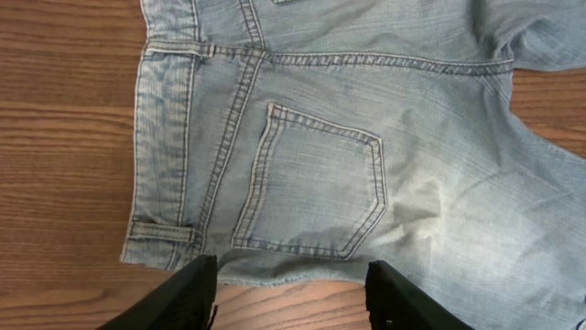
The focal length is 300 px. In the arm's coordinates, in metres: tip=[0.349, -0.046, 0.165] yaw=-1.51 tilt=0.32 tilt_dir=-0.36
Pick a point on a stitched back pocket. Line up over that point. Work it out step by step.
Stitched back pocket: pixel (314, 209)
Going straight down, the gripper lands at: (267, 171)
Offset right in the image ≈ 0.043 m
Offset up in the image ≈ -0.037 m
Image right, in the arm's axes = (cos(yaw), sin(yaw)) = (cos(-1.51), sin(-1.51)) = (0.061, -0.998)
Image up, in the arm's axes = (-sin(yaw), cos(yaw)) = (0.998, 0.061)
Move = offset right × image right + offset up × image up = 0.043 × (0.061, -0.998) + (-0.037) × (0.998, 0.061) = (-0.034, -0.045) m
Goal = tip + move = (0.349, -0.046) + (-0.034, -0.045) = (0.315, -0.091) m
Distance to move = √((-0.034)² + (-0.045)²) = 0.056 m
Lined up to begin with (within 0.02 m)? 0.056 ≥ 0.02, so no
